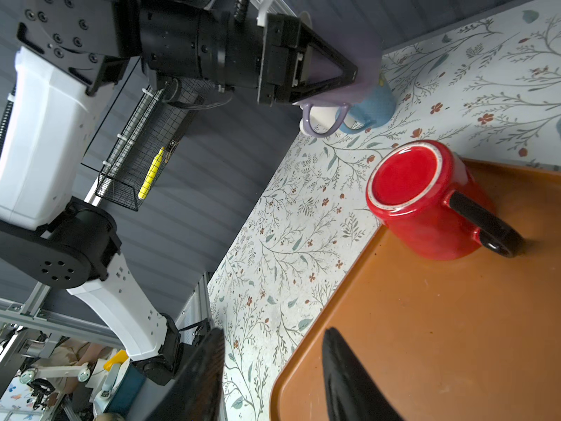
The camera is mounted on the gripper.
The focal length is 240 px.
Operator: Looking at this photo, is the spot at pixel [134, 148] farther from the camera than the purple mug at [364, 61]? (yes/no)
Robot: yes
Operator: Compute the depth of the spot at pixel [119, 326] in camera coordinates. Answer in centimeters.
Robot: 38.0cm
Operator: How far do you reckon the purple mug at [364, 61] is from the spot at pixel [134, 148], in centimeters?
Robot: 58.8cm
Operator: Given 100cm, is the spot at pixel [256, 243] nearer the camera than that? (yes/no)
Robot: yes
